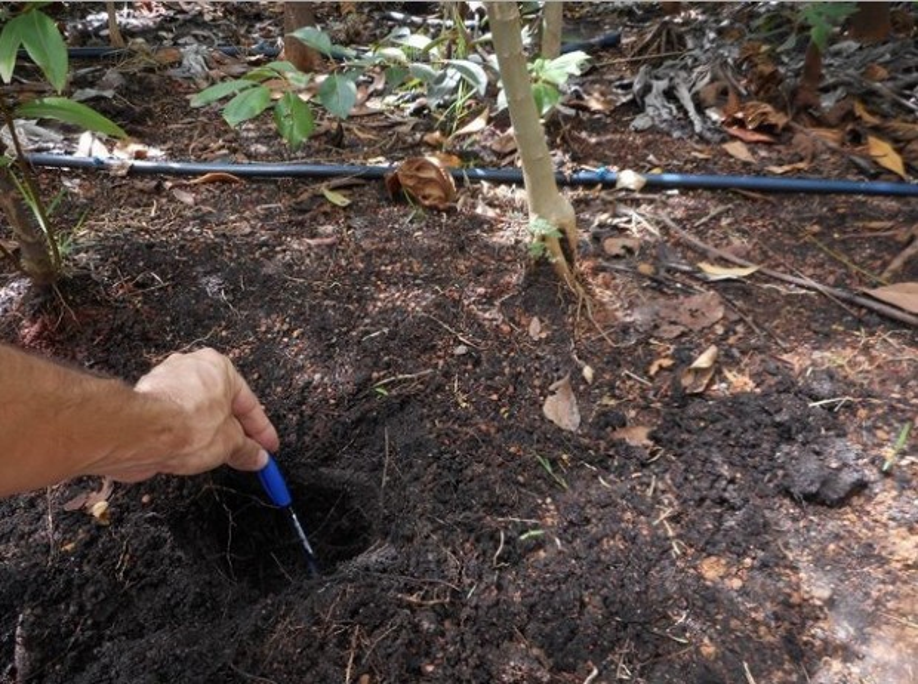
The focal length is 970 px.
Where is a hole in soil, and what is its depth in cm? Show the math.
Position in the image: (271, 530)
Edge pixels: (181, 533), (372, 523)
Size in pixels = √((372 - 181)² + (533 - 523)²) = 191 px
Physical size ≈ 17.1 cm
Distance = focal length × physical size / size in pixels = 970 × 17.1 / 191 = 86.8 cm
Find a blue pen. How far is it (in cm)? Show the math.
Position in the image: (285, 504)
Edge pixels: (268, 455), (317, 575)
Size in pixels = √((317 - 268)² + (575 - 455)²) = 130 px
Physical size ≈ 10.9 cm
Distance = focal length × physical size / size in pixels = 970 × 10.9 / 130 = 81.3 cm
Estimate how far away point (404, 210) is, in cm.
105.7
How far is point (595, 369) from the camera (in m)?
0.866
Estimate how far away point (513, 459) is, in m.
0.807
